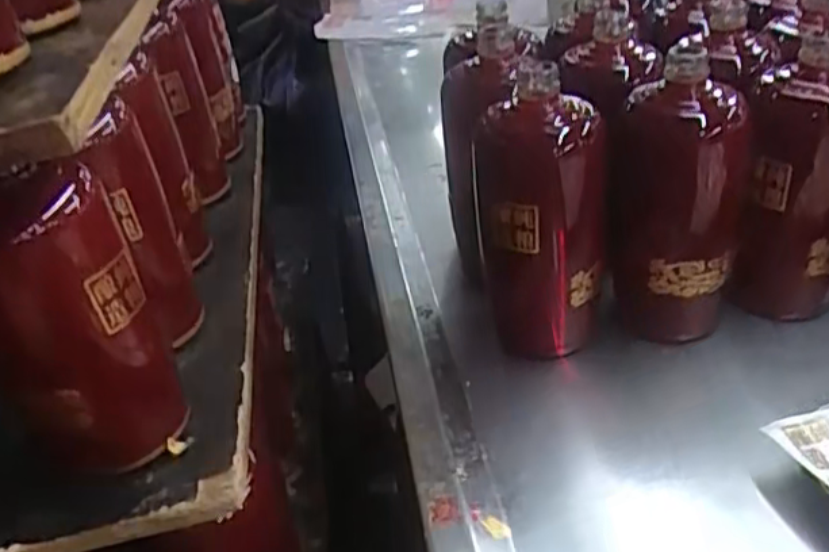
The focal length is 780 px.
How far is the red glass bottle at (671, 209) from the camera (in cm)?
52.0
